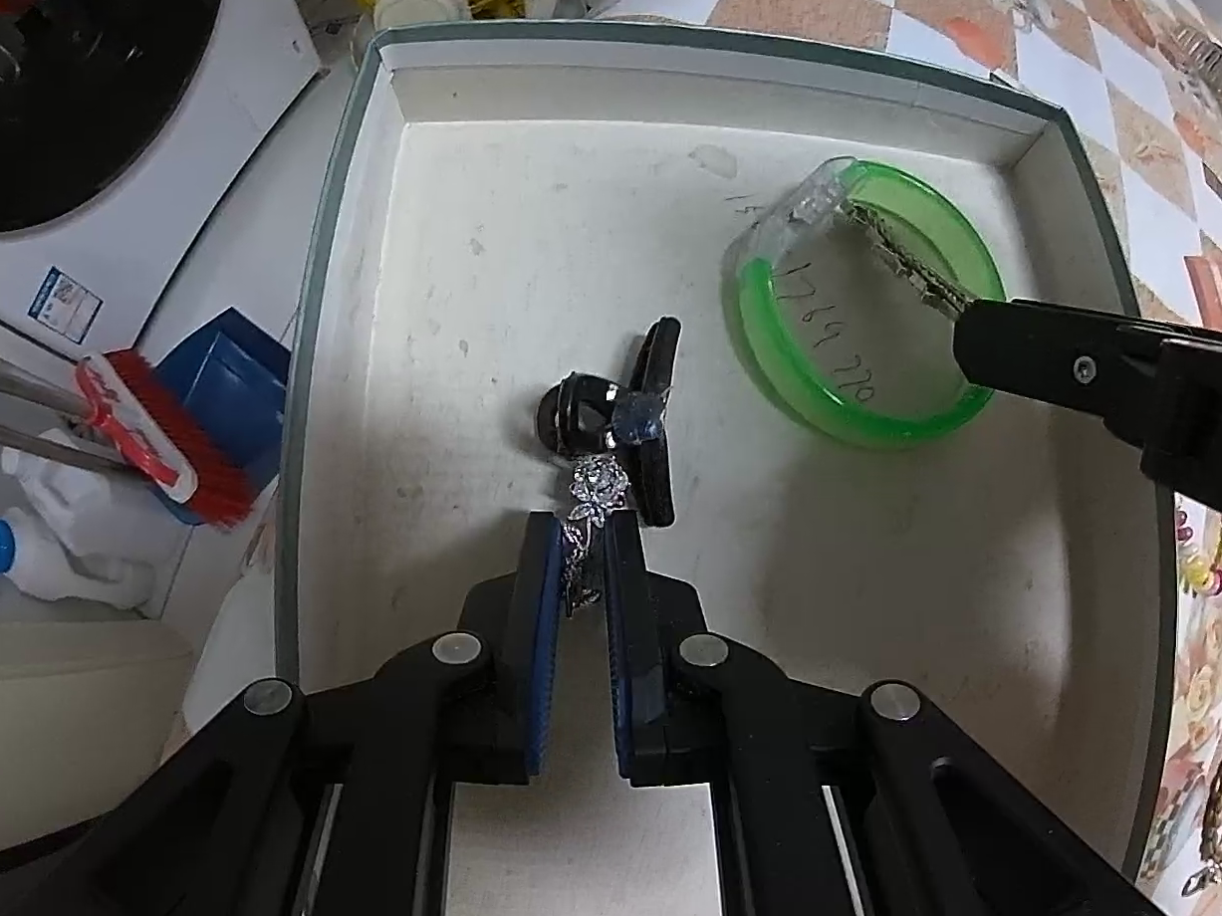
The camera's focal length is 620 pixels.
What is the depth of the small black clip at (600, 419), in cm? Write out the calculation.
Physical span: about 2.7 cm
Edges: (536, 417), (663, 421)
Span in pixels = sqrt((663 - 536)^2 + (421 - 417)^2) = 127 px
Distance = focal length * physical span / span in pixels = 620 * 2.7 / 127 = 13.2 cm
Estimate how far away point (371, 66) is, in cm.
13.4
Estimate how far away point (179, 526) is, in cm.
64.8
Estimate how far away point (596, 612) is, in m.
0.13
